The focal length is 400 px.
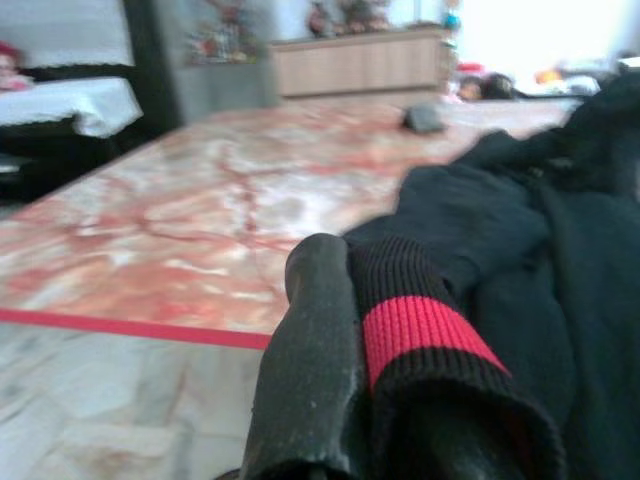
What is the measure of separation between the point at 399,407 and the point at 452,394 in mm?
11

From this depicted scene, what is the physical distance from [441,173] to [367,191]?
105mm

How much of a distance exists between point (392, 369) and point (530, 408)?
0.085 feet

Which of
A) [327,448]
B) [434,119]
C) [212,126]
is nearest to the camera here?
[327,448]

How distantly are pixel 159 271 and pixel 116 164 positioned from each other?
0.424 meters

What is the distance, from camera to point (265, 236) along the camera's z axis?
39.4 cm

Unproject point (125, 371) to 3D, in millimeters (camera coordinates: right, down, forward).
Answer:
(-127, 83, 257)

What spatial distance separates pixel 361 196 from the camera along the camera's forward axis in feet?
1.518

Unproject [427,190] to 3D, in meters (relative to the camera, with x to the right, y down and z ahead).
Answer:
(0.092, -0.046, 0.356)

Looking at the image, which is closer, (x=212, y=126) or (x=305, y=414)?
(x=305, y=414)

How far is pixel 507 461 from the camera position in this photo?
0.069 m

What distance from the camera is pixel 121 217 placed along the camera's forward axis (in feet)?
1.547

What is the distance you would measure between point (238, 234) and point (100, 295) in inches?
5.27

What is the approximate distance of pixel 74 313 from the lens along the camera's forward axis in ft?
1.028

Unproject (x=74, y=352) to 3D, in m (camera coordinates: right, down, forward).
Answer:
(-0.172, 0.076, 0.276)

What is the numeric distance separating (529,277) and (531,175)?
0.199 m

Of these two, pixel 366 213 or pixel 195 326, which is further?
pixel 366 213

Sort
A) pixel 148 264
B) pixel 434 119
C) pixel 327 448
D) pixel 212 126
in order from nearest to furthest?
1. pixel 327 448
2. pixel 148 264
3. pixel 434 119
4. pixel 212 126

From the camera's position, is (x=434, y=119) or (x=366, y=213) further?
(x=434, y=119)

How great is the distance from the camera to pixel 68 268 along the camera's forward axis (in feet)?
1.238

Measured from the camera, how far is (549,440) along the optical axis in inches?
2.72

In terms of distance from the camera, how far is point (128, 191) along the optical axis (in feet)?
1.819

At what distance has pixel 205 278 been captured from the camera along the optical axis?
0.338 m
